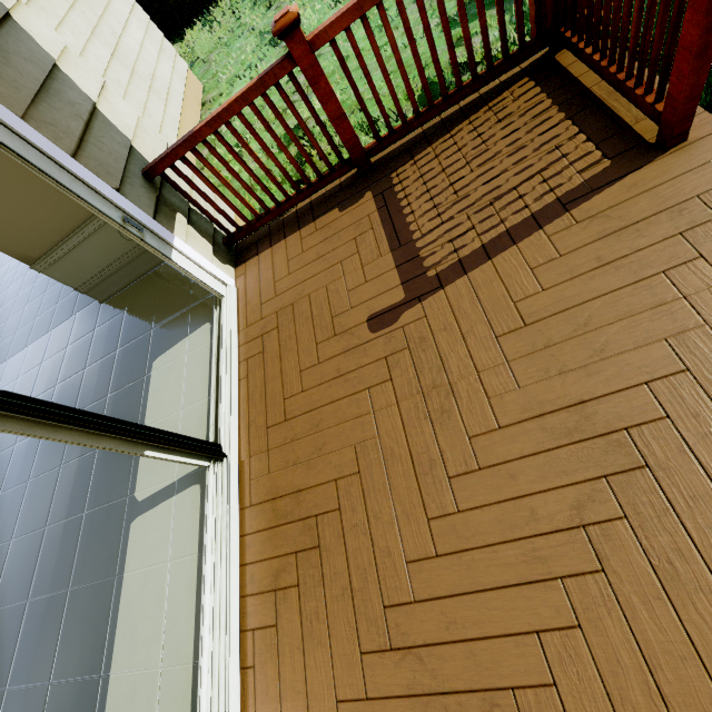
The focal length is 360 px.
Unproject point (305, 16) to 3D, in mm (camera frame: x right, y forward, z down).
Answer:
(-802, 5641, -5385)

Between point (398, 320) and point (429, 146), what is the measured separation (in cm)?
140

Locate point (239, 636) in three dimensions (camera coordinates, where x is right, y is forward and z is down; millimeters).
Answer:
(-577, 1768, 1395)

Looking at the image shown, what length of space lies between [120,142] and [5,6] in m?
0.77

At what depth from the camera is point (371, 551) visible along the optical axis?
5.36ft

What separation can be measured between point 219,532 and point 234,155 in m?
2.47

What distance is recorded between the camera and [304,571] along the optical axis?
1744 mm

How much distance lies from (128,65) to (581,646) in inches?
283

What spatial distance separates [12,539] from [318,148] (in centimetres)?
411

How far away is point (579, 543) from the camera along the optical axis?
51.3 inches

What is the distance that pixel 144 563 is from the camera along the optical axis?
7.39 feet

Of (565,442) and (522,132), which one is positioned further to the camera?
(522,132)

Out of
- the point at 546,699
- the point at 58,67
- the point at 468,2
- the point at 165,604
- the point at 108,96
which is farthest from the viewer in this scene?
the point at 468,2

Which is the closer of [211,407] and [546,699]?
[546,699]

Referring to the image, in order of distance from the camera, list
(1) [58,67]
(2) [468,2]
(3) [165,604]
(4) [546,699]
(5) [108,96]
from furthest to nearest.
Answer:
1. (2) [468,2]
2. (5) [108,96]
3. (1) [58,67]
4. (3) [165,604]
5. (4) [546,699]

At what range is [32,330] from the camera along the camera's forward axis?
4.82m

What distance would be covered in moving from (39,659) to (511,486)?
322 cm

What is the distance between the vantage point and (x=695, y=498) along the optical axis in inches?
47.4

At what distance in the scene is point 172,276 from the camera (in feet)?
11.7

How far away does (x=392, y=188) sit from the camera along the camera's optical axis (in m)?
2.54

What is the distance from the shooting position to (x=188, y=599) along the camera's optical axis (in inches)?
78.5

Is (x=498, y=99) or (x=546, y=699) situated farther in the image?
(x=498, y=99)

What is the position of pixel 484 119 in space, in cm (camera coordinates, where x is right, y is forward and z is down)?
(86, 238, -158)
